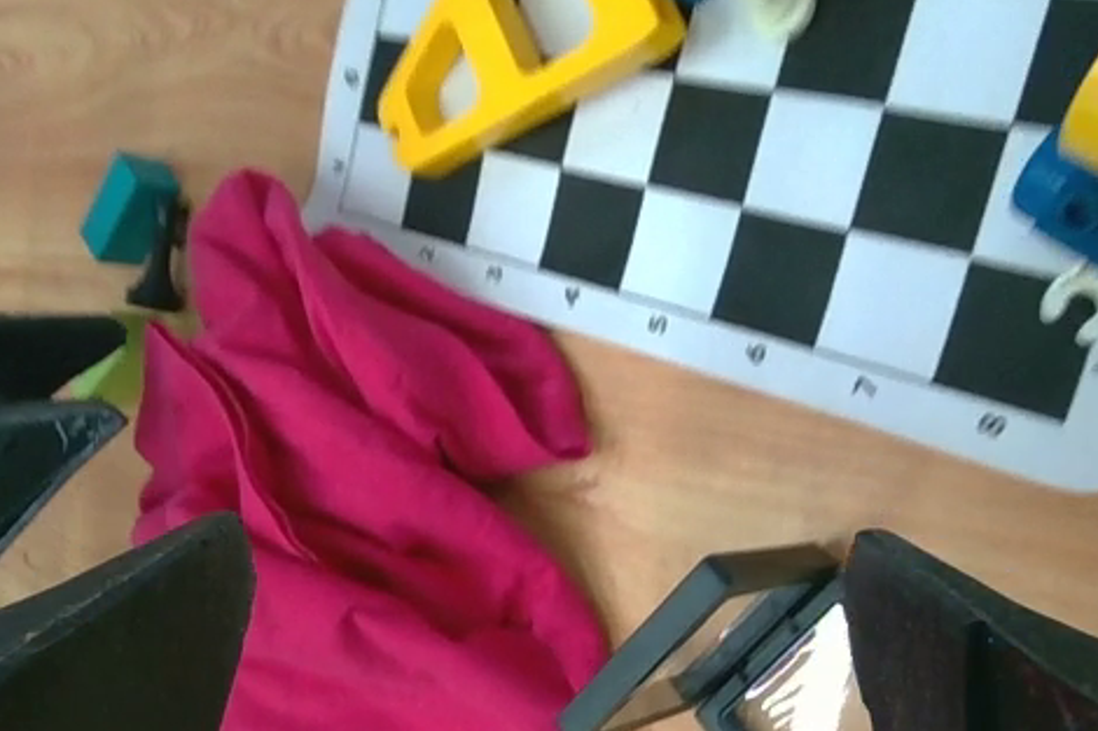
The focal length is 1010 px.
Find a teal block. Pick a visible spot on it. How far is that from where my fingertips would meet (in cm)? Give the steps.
Where the fingertips would meet: pixel (543, 538), depth ≈ 14.9 cm
Teal block: pixel (136, 199), depth ≈ 48.0 cm
Forward = object depth - fingertip depth = 48.0 - 14.9 = 33.1 cm
Right of the fingertips ≈ -20.9 cm
Down from the fingertips ≈ -12.2 cm
Distance = √(forward² + right² + down²) = √(33.1² + (-20.9)² + (-12.2)²) = 41.0 cm
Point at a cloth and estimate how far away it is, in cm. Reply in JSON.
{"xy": [356, 398], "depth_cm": 35.3}
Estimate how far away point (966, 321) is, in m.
0.280
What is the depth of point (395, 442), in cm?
34.3
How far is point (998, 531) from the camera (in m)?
0.276
